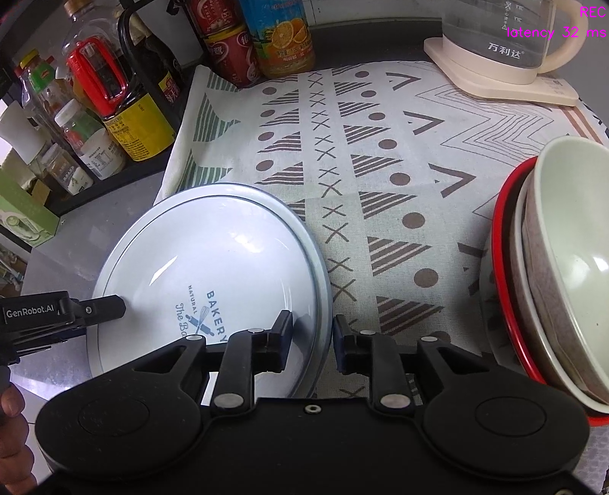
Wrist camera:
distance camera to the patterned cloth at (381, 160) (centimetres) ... 24.4
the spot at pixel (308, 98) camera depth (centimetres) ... 30.8
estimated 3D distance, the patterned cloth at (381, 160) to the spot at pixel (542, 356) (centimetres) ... 20.8
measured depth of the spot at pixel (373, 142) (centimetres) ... 25.6
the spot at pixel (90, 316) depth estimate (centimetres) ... 14.7
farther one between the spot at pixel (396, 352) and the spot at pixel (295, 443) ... spot at pixel (396, 352)
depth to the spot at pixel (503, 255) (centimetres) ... 10.9
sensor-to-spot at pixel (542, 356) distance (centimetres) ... 8.0
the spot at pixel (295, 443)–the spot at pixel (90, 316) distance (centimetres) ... 18.3
